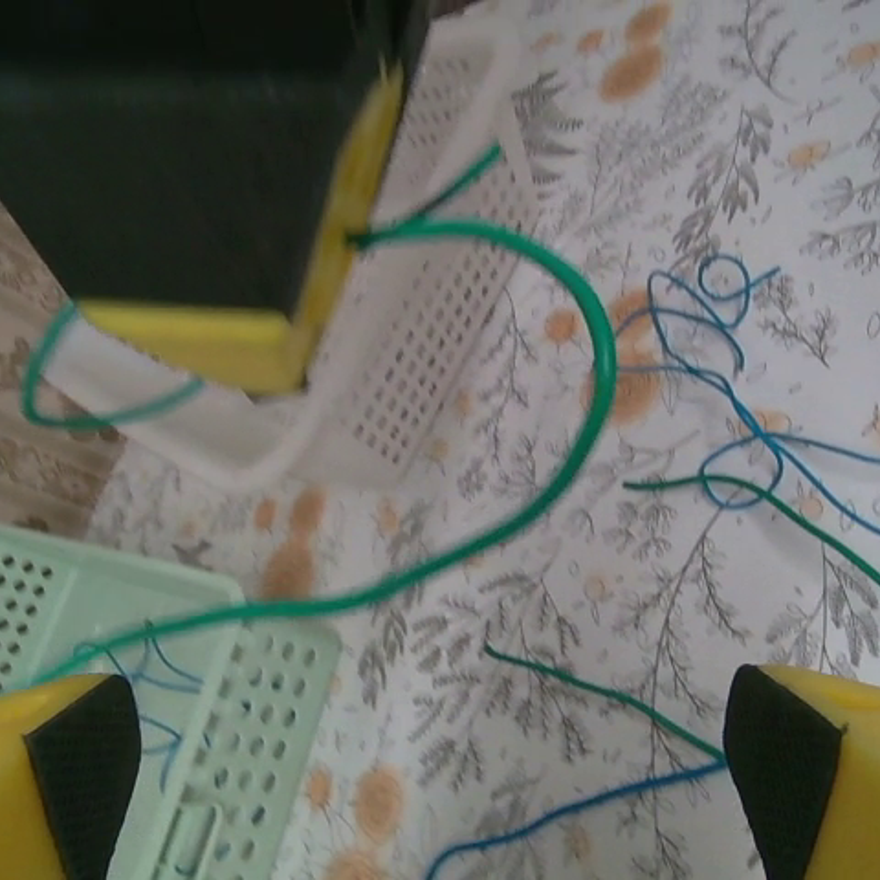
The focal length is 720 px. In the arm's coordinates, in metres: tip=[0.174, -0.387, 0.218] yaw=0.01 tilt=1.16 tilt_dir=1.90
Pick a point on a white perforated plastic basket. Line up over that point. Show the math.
White perforated plastic basket: at (417, 301)
Where the gripper would land: (796, 830)
Offset right in the picture ≈ -0.089 m
Offset up in the picture ≈ 0.224 m
Picture right, in the arm's axes = (cos(yaw), sin(yaw)) = (cos(0.01), sin(0.01)) = (1.000, 0.010)
Picture up, in the arm's axes = (-sin(yaw), cos(yaw)) = (-0.010, 1.000)
Move = offset right * picture right + offset up * picture up = -0.089 * (1.000, 0.010) + 0.224 * (-0.010, 1.000) = (-0.091, 0.223) m
New position = tip + move = (0.174, -0.387) + (-0.091, 0.223) = (0.083, -0.164) m
Distance to move = sqrt((-0.091)^2 + 0.223^2) = 0.241 m
Lined up to begin with (within 0.02 m)? 0.241 >= 0.02, so no
